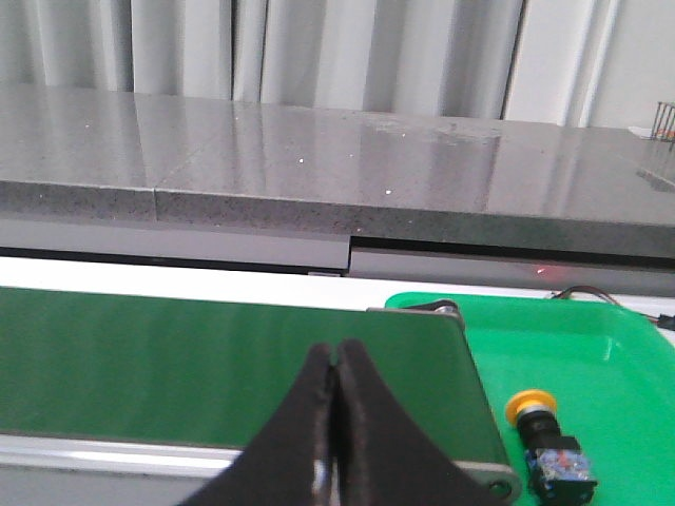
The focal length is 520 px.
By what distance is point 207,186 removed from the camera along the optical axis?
606mm

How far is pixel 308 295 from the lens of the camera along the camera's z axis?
583 mm

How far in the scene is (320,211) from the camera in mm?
590

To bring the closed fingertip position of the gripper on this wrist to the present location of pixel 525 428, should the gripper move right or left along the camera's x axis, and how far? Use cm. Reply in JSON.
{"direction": "right", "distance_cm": 13.6}

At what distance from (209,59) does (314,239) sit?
65.6 centimetres

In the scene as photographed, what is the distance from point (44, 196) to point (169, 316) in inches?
11.53

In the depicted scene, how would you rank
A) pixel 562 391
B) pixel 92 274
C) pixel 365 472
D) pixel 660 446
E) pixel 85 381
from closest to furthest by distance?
pixel 365 472
pixel 85 381
pixel 660 446
pixel 562 391
pixel 92 274

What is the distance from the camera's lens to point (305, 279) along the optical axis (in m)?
0.616

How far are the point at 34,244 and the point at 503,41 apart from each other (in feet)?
3.152

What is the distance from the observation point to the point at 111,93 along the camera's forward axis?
3.610 ft

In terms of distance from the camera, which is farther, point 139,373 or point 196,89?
point 196,89

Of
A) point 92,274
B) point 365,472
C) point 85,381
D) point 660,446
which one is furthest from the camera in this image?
point 92,274

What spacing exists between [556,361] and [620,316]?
0.087 metres

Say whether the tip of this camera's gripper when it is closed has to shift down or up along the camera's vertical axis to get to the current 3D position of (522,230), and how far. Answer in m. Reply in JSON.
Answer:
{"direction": "up", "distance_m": 0.044}

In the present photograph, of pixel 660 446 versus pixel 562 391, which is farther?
pixel 562 391

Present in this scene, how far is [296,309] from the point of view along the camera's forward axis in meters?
0.417

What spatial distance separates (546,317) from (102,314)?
41.2 cm

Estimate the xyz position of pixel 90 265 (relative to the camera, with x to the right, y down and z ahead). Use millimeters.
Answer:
(-285, 28, 611)

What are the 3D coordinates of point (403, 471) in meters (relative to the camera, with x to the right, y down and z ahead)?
(0.009, 0.029, 0.066)

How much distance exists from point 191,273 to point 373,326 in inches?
11.35

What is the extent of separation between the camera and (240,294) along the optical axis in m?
0.576

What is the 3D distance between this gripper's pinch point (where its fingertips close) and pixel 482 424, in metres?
0.230

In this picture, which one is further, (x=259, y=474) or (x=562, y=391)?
(x=562, y=391)

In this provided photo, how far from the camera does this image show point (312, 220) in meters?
0.595

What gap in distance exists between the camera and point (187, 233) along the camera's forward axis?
0.606 meters

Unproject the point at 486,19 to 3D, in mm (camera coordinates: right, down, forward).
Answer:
(321, -466, 1102)

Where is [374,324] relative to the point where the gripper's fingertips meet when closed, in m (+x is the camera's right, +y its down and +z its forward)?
(0.029, 0.033, 0.288)
